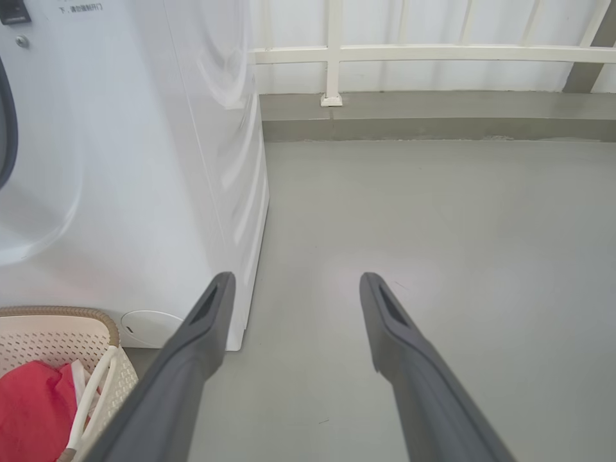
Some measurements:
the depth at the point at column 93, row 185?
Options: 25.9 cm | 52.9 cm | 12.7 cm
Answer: 25.9 cm
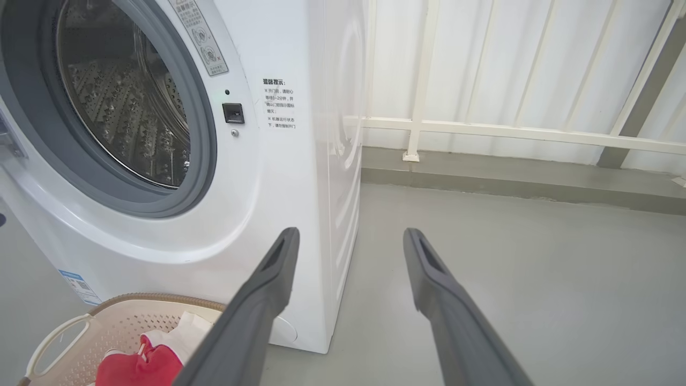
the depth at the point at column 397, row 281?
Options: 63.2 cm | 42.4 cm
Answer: 63.2 cm
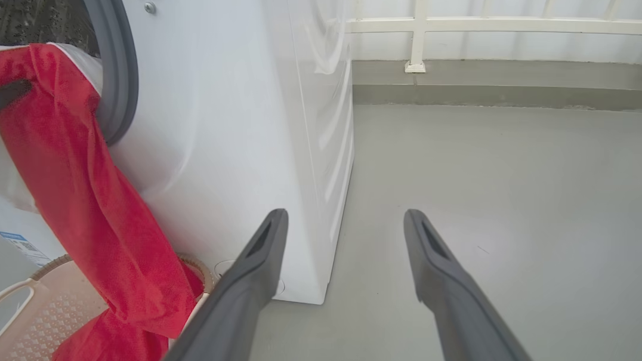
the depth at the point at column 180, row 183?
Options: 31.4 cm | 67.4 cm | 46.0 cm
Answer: 31.4 cm
